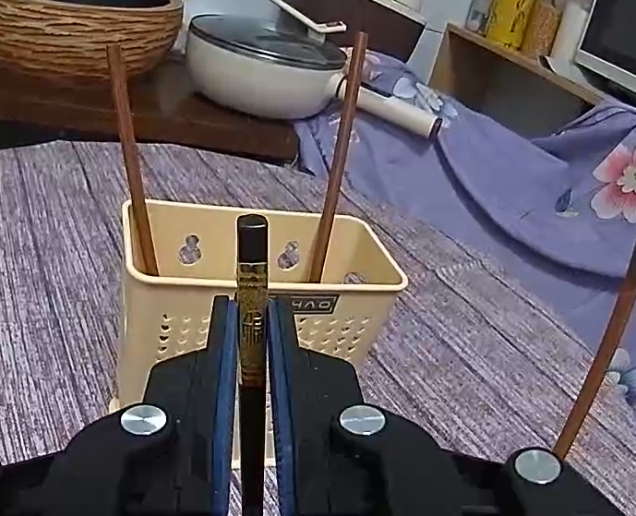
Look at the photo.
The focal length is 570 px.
Which one is less deep in the scene, the surface at (342, 374) or the surface at (599, 234)?
the surface at (342, 374)
Is distance camera to the surface at (40, 339) smaller than 90 centimeters?
yes
How far from the camera would you say the surface at (532, 510) is in centimetres?
6.6 centimeters
Depth of the surface at (41, 472) from the viewer in centimetres?
7.6 centimeters
The surface at (221, 4) is how far from the camera in centimetres?
117.9 centimeters
How far is it from the surface at (342, 374) over to the surface at (40, 339) in centimetres?
35.3 centimeters
